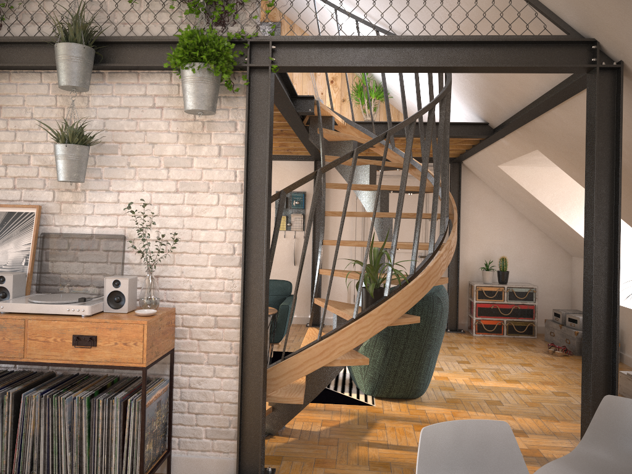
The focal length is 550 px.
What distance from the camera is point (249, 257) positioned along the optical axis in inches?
123

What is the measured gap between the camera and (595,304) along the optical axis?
9.76ft

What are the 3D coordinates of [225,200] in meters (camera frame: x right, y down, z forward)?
(-0.53, -0.07, 3.18)

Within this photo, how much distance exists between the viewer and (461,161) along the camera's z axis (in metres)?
7.45

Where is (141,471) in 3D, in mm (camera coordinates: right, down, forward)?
(-871, 1289, 2731)

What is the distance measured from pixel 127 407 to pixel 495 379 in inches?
146

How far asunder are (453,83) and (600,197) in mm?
2474

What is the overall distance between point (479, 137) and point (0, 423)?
4611 millimetres

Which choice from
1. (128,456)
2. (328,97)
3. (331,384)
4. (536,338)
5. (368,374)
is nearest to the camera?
(128,456)

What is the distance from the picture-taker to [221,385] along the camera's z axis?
10.4 ft

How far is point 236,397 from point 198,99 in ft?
5.57

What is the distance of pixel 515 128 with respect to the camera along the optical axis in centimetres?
486

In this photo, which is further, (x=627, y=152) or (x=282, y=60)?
(x=627, y=152)

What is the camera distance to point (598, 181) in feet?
9.79

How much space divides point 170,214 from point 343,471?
1.84 metres

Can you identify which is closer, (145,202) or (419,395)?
(145,202)

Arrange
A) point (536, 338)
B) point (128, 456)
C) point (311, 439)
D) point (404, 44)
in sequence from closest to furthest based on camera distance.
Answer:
1. point (128, 456)
2. point (404, 44)
3. point (311, 439)
4. point (536, 338)

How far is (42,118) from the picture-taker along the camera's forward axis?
10.8ft

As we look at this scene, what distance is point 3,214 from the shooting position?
324 cm

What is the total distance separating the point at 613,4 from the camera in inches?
103

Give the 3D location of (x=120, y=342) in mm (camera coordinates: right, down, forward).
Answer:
(-985, 649, 2748)

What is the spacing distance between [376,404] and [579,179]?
2666 mm

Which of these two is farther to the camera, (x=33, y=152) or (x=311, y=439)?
(x=311, y=439)
